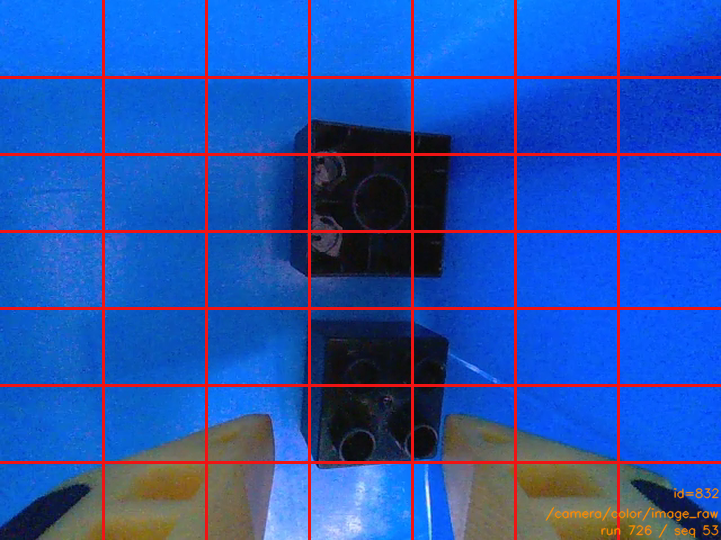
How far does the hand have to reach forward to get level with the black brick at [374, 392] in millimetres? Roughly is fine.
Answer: 13
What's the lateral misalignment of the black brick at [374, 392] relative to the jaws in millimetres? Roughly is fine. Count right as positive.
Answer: 4
